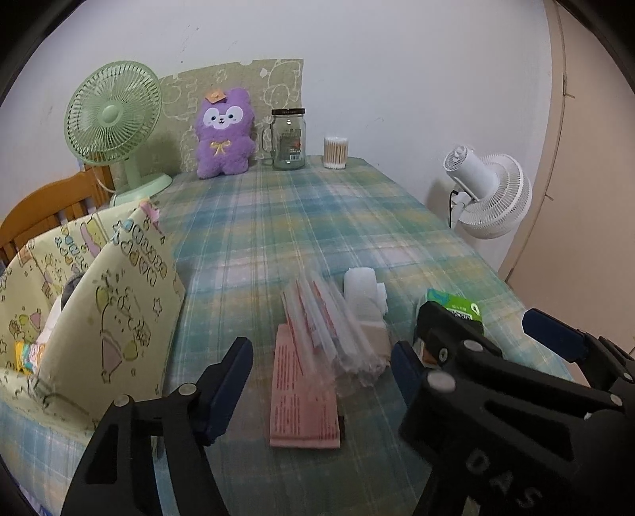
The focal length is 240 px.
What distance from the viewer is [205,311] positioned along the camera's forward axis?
191 millimetres

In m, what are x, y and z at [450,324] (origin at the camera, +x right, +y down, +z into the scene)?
(0.053, 0.019, 0.088)

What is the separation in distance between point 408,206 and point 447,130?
497 millimetres

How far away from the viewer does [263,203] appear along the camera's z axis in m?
0.36

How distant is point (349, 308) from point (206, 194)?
0.36 meters

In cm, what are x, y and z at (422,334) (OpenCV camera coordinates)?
(4.8, 2.7, 10.6)

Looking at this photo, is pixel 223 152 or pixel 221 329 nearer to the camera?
pixel 221 329

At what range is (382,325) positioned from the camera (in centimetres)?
17.1

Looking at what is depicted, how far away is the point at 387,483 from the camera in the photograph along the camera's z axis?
0.317ft

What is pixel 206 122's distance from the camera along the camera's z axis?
41.5 cm

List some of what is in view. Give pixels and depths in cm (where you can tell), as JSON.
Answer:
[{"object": "pink packet", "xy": [304, 397], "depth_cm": 13.2}, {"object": "patterned fabric bin", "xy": [99, 314]}]

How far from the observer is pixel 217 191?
0.41m

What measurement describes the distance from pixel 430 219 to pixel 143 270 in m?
0.36

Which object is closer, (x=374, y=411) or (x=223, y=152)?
(x=374, y=411)

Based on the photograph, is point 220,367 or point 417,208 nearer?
point 220,367

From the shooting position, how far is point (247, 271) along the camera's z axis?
23.2 cm

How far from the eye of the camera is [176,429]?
51mm

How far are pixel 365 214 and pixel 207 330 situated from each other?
0.26m
